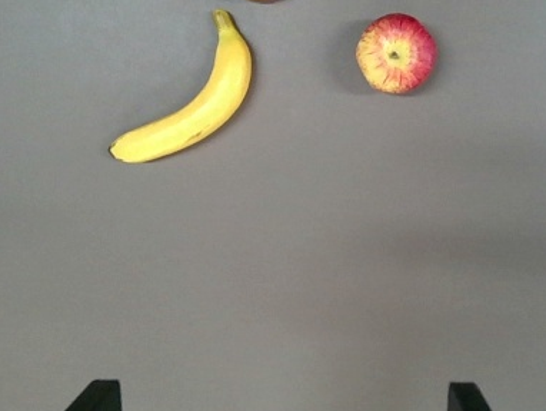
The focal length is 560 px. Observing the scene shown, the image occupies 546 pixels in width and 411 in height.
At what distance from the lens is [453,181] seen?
22.95 inches

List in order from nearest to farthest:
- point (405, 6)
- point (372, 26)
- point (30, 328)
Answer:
point (372, 26) → point (405, 6) → point (30, 328)

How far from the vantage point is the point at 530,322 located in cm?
60.6

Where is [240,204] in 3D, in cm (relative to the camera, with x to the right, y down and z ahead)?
(-3.4, -0.2, 62.2)

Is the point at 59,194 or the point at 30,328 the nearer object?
the point at 59,194

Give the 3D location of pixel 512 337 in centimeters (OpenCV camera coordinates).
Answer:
(27.4, 15.1, 61.2)

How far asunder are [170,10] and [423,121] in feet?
0.948

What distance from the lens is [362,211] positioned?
605 millimetres

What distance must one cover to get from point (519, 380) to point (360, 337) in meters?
0.192

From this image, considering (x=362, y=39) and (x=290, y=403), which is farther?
(x=290, y=403)

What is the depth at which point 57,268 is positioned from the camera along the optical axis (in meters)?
0.672

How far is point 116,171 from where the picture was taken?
634 millimetres

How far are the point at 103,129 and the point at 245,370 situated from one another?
1.055 ft

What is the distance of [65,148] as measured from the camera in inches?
25.06

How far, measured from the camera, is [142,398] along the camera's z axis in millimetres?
697

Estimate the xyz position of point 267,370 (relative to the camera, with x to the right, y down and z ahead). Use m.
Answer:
(-0.005, 0.196, 0.664)

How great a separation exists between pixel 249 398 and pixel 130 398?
0.148 m

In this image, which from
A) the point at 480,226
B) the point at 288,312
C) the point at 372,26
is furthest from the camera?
the point at 288,312

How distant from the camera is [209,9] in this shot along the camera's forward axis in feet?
1.903

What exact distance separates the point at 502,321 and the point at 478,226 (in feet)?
0.380

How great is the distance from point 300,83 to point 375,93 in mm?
79

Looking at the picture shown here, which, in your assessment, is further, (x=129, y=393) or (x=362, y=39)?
(x=129, y=393)

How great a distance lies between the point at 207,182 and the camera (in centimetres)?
62.2
